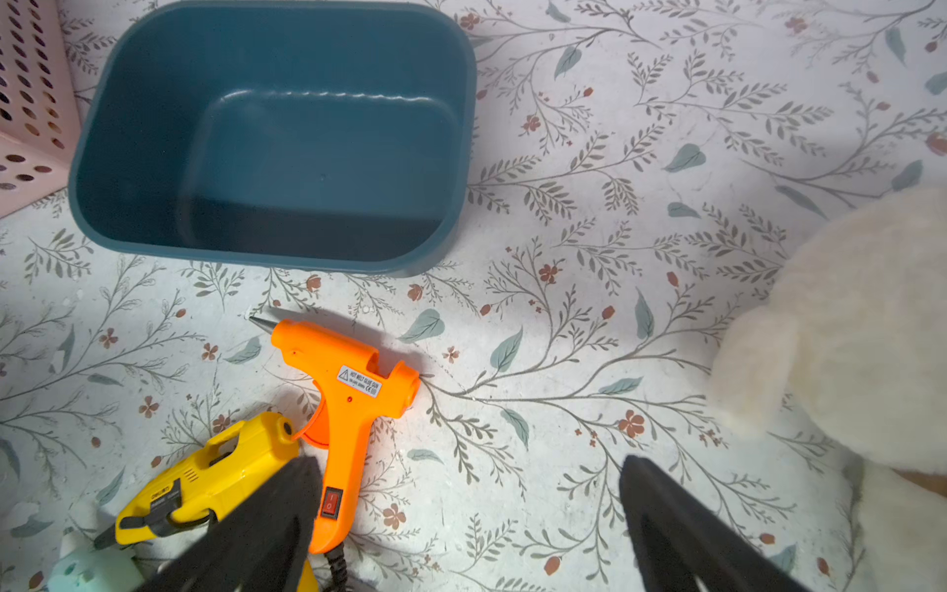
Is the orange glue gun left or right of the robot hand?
Left

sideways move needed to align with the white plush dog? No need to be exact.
17 centimetres to the right

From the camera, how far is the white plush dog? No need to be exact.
15 centimetres

